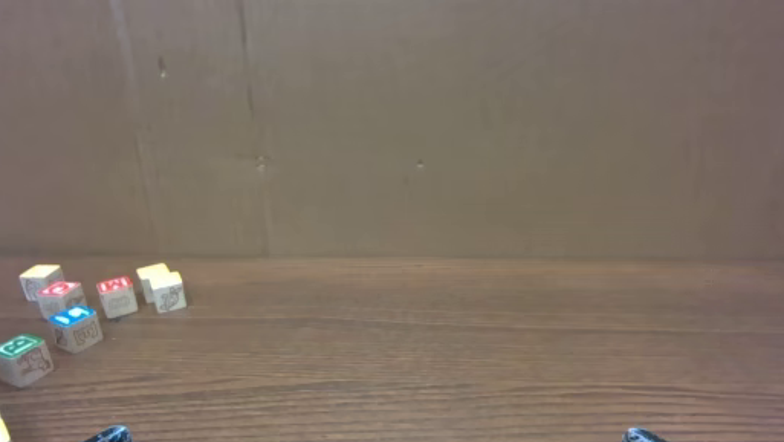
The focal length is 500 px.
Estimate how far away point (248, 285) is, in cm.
57.1
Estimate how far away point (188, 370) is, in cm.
42.4
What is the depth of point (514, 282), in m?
0.564
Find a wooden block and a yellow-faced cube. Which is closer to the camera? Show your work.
Wooden block: at (22, 357), depth ~ 40.0 cm
Yellow-faced cube: at (43, 274), depth ~ 52.8 cm
Depths: 40.0 < 52.8
Closer to the camera: wooden block
